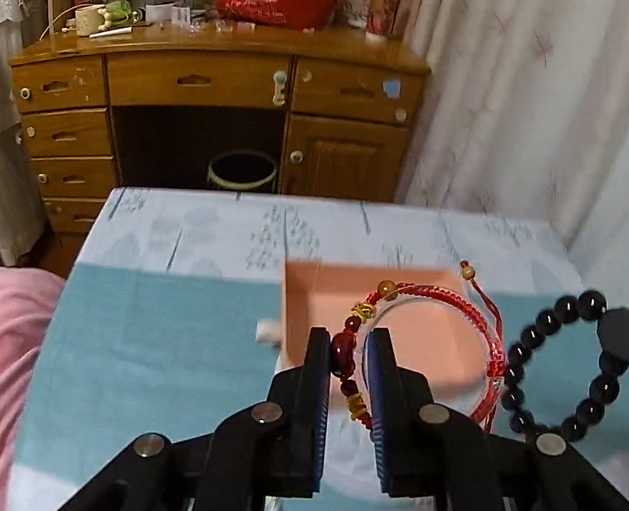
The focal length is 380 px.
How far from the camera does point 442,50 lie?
82.3 centimetres

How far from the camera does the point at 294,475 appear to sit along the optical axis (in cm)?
6.8

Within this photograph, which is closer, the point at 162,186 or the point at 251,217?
the point at 251,217

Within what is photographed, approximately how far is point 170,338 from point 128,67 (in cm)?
79.8

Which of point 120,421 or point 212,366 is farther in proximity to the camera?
point 212,366

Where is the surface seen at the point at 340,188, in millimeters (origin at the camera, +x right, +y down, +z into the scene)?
(76, -198, 1106)

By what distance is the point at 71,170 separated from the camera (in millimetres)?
980

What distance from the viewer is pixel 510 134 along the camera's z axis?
2.040ft

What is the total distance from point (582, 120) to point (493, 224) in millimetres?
238

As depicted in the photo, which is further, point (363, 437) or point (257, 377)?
point (257, 377)

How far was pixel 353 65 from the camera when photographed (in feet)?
2.773

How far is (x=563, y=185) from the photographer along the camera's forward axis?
1.736 ft

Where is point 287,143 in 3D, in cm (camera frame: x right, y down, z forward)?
(-7.5, -30.1, 99.1)

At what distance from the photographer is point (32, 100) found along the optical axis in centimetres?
79.4

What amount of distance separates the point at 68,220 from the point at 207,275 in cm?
104.8

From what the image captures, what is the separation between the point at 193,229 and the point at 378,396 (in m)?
0.383

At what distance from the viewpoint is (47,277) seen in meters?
0.524
